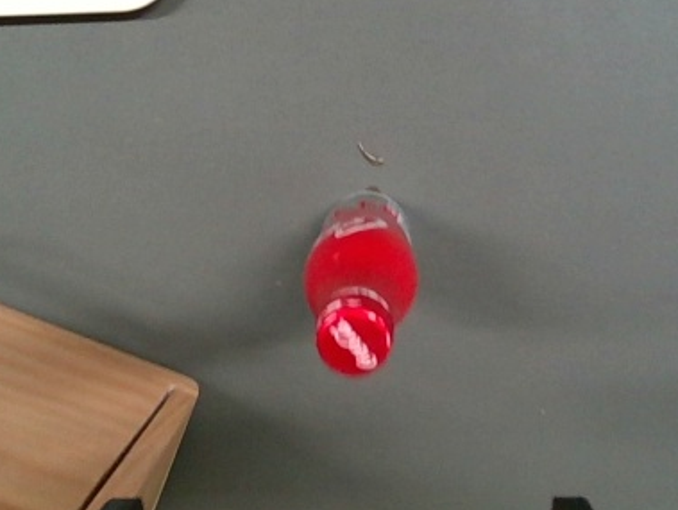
The distance from the camera to point (x=573, y=147) is 403 millimeters.
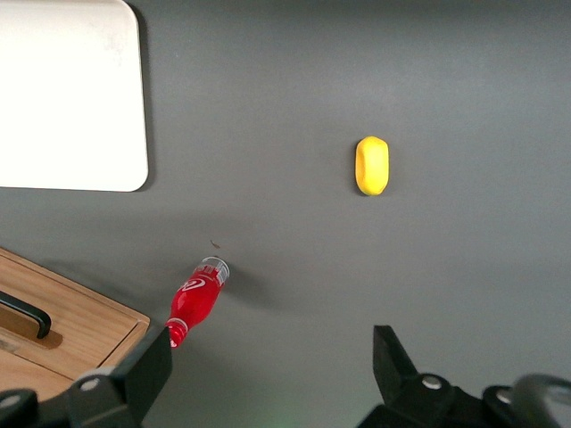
The distance from the camera to point (x=34, y=44) is 479 millimeters.
